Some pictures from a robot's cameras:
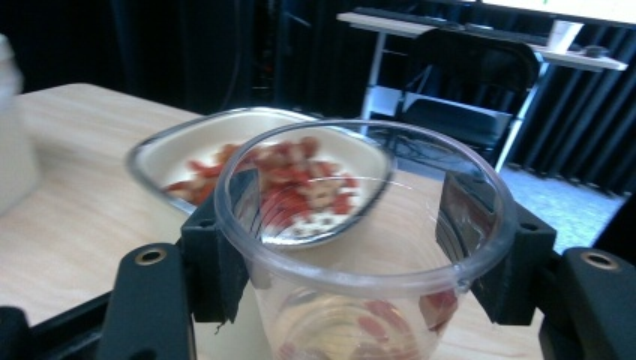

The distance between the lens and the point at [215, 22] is 1369 millimetres.
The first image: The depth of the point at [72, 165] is 392 millimetres.
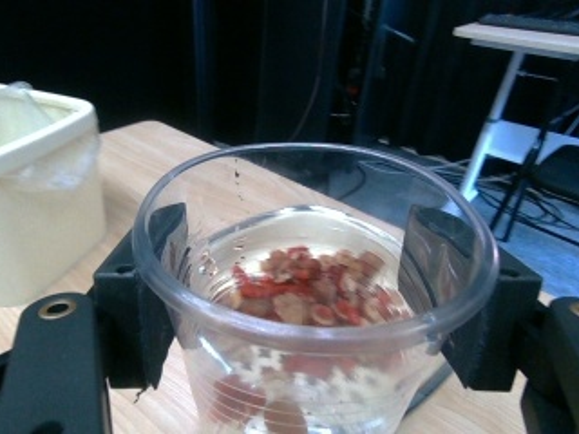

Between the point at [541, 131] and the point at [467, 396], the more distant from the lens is the point at [541, 131].
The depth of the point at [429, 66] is 1970 millimetres.
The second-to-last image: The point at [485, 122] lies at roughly 1421 millimetres from the camera.
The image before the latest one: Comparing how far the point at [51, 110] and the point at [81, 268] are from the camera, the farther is the point at [51, 110].
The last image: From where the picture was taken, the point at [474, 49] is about 1844 millimetres away.
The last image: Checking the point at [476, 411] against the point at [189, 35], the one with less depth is the point at [476, 411].
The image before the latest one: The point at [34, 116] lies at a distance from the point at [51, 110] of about 31 millimetres.
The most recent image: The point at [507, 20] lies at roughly 1374 millimetres from the camera.
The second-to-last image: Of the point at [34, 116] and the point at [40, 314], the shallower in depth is the point at [40, 314].
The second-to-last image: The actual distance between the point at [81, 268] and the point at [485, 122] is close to 1517 millimetres.
